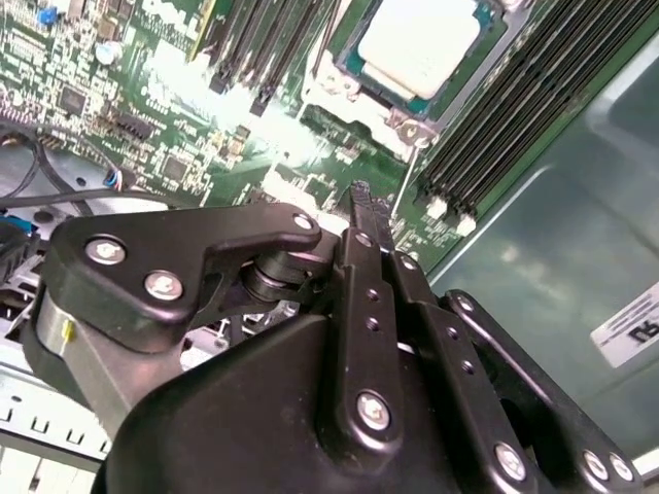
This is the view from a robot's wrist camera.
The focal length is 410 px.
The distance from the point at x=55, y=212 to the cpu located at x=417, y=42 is 23.9 centimetres.
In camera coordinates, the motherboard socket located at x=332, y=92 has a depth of 19.4 centimetres.
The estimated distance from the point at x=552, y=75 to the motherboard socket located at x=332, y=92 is 10.5 centimetres.
